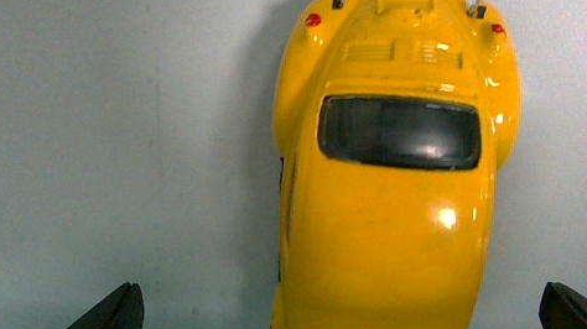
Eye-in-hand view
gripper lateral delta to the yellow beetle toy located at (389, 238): 0.007 m to the right
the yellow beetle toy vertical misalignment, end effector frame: 0.023 m up
